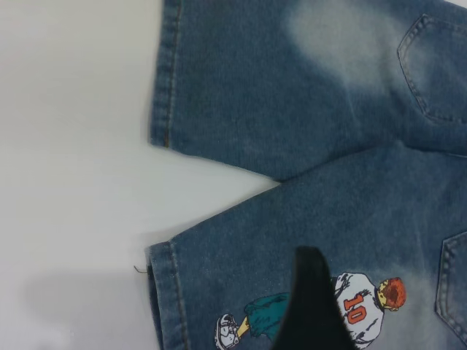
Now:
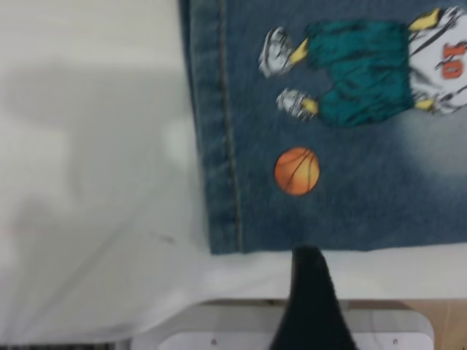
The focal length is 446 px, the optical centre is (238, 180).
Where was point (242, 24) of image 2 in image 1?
[198, 318]
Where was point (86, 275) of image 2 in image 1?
out of view
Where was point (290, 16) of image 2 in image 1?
[231, 303]
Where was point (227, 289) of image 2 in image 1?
out of view
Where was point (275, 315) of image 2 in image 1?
out of view
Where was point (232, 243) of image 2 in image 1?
out of view
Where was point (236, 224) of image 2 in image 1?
out of view
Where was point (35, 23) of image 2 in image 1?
out of view
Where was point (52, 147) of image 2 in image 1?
out of view
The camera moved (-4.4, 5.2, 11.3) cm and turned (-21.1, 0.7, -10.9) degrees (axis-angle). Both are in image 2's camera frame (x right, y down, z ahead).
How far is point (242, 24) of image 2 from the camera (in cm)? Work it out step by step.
In image 1: (198, 318)
Lens distortion: small
Without the rotation = (198, 318) rotated by (21.1, -0.7, 10.9) degrees = (185, 140)
Parallax in y = 140 - 24 = 116 px
Pixels from centre = 140 - 180 = -40 px
Depth = (focal length * move down - pixels from centre * move ahead) / parallax = (446 * 5.2 - (-40) * 11.3) / 116 = (2319.2 - (-452)) / 116 = 2771.2 / 116 = 23.9 cm
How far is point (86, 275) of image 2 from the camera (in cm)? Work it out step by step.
In image 1: out of view, so can't triangulate
Depth by eye ~ 23.5 cm
